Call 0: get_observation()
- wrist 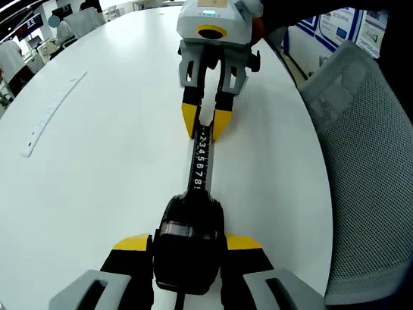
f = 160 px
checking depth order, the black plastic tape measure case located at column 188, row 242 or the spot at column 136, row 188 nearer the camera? the black plastic tape measure case located at column 188, row 242
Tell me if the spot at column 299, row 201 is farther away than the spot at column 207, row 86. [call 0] no
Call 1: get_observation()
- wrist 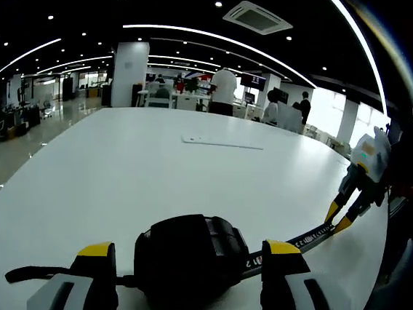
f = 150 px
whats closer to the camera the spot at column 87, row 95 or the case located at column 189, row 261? the case located at column 189, row 261
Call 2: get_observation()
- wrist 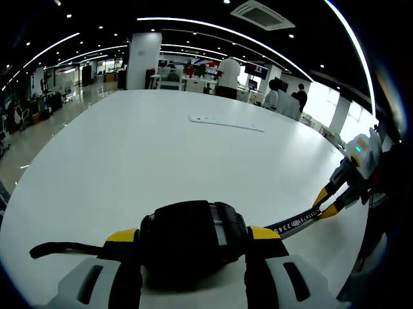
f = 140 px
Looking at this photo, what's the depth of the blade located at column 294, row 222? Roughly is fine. approx. 17 centimeters
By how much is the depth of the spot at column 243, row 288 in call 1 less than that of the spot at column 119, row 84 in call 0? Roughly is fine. 18 centimeters
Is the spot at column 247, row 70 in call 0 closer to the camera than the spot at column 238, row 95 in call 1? yes
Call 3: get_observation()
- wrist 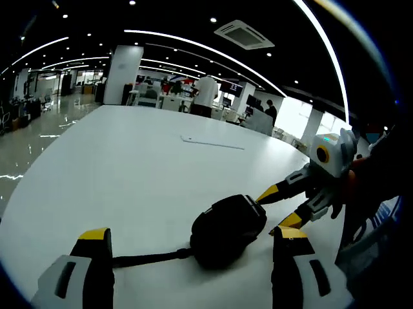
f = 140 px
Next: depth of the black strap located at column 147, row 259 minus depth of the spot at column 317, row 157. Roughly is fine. approx. -3 centimeters
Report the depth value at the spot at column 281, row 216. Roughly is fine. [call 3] approx. 25 centimeters
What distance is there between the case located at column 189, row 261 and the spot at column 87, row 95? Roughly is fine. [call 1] approx. 661 centimeters
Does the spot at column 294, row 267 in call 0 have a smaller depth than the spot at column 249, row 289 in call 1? no
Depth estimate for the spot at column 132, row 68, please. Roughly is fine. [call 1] approx. 412 centimeters
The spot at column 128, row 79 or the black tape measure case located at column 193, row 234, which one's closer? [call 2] the black tape measure case located at column 193, row 234
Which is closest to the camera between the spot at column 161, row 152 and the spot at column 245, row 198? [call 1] the spot at column 245, row 198
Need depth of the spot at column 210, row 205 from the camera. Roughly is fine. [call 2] approx. 9 centimeters
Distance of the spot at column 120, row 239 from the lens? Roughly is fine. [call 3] approx. 13 centimeters
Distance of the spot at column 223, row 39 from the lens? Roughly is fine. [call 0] approx. 14 centimeters
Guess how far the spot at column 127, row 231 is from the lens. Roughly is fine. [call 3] approx. 14 centimeters
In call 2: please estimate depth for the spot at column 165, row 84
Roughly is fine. approx. 245 centimeters
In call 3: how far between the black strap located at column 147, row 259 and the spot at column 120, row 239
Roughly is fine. approx. 4 centimeters
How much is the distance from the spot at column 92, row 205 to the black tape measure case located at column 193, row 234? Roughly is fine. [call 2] approx. 16 centimeters
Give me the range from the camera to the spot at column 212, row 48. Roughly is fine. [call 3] approx. 311 centimeters
